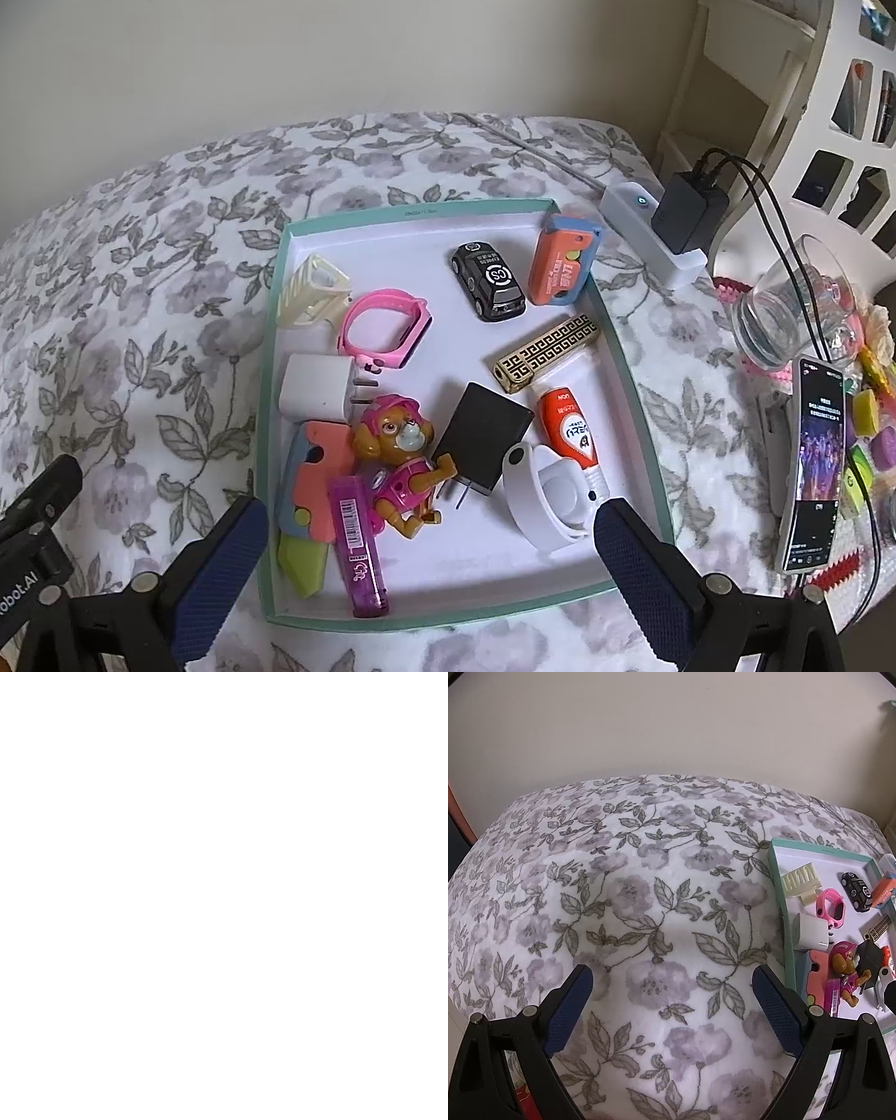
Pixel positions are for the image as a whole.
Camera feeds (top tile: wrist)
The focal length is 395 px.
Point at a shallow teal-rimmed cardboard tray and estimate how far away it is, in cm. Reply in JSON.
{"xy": [625, 374], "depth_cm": 22.8}
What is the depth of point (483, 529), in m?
0.214
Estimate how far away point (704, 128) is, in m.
0.397
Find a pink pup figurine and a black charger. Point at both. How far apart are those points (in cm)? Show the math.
Pink pup figurine: at (398, 463), depth ≈ 20.7 cm
Black charger: at (485, 438), depth ≈ 21.0 cm
Difference across the image ≈ 4.8 cm
Depth difference = 21.0 − 20.7 = 0.3 cm
Straight-line distance = √(difference across the image² + depth difference²) = √(4.8² + 0.3²) = 4.8 cm
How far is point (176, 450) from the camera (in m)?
0.242
